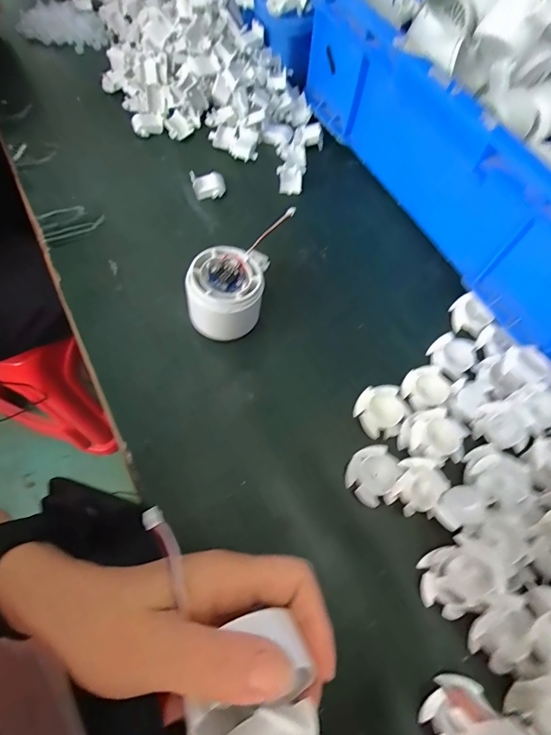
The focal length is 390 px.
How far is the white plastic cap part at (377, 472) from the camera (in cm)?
28.9
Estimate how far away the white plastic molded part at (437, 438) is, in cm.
29.1
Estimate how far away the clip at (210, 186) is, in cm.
39.5
